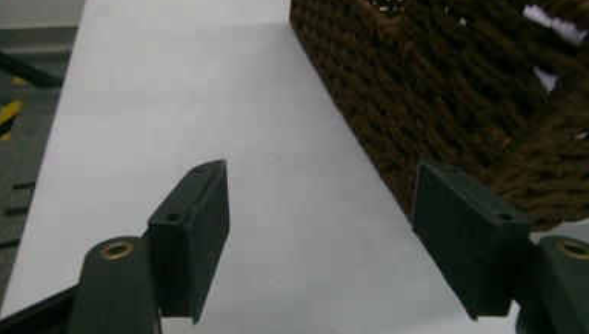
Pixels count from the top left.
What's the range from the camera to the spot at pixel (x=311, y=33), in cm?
About 27.5 cm from the camera.
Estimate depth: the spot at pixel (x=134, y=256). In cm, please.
6.4 cm or so.
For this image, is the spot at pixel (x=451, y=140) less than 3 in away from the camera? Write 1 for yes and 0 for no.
0
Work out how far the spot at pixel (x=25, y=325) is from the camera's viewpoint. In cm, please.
Roughly 5.7 cm from the viewpoint.
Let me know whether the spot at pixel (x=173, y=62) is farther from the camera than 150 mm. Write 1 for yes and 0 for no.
1
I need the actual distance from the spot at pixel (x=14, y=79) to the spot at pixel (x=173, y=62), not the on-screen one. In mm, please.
Approximately 1272 mm.
